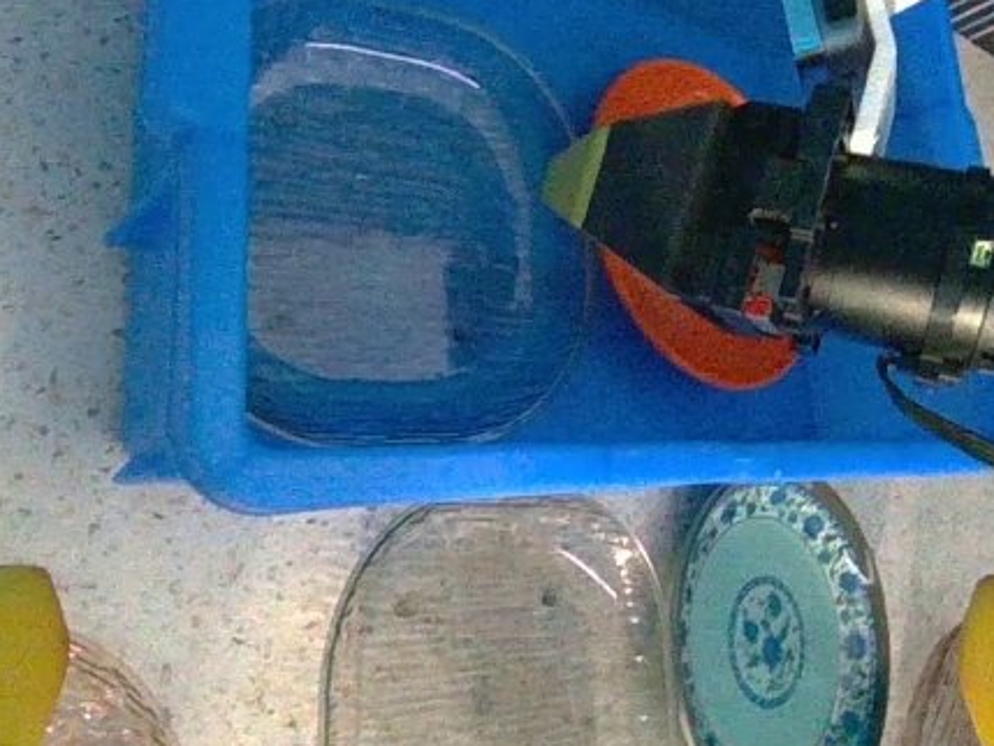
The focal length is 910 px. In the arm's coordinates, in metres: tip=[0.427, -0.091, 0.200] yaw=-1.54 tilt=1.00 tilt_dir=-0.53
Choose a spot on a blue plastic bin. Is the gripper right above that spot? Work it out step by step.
Blue plastic bin: at (195, 84)
Going straight down, the gripper lands at: (52, 600)
Error right in the picture ≈ -0.011 m (measured parallel to the ground, though from here the point appears right of the landing spot)
Error up in the picture ≈ 0.100 m
Picture right, in the arm's axes = (cos(yaw), sin(yaw)) = (cos(-1.54), sin(-1.54)) = (0.031, -1.000)
Picture up, in the arm's axes = (-sin(yaw), cos(yaw)) = (1.000, 0.031)
Move = error right · picture right + error up · picture up = -0.011 · (0.031, -1.000) + 0.100 · (1.000, 0.031) = (0.100, 0.014) m
New position = tip + move = (0.427, -0.091) + (0.100, 0.014) = (0.527, -0.077) m
Distance to move = √(0.100² + 0.014²) = 0.101 m
Lined up (within 0.02 m)? 0.101 ≥ 0.02, so no
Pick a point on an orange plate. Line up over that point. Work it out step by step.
Orange plate: at (670, 325)
Going straight down, the gripper lands at: (52, 600)
Error right in the picture ≈ 0.221 m
Error up in the picture ≈ 0.110 m
Picture right, in the arm's axes = (cos(yaw), sin(yaw)) = (cos(-1.54), sin(-1.54)) = (0.031, -1.000)
Picture up, in the arm's axes = (-sin(yaw), cos(yaw)) = (1.000, 0.031)
Move = error right · picture right + error up · picture up = 0.221 · (0.031, -1.000) + 0.110 · (1.000, 0.031) = (0.117, -0.218) m
New position = tip + move = (0.427, -0.091) + (0.117, -0.218) = (0.544, -0.309) m
Distance to move = √(0.117² + (-0.218)²) = 0.247 m
Already lined up (within 0.02 m)? 0.247 ≥ 0.02, so no
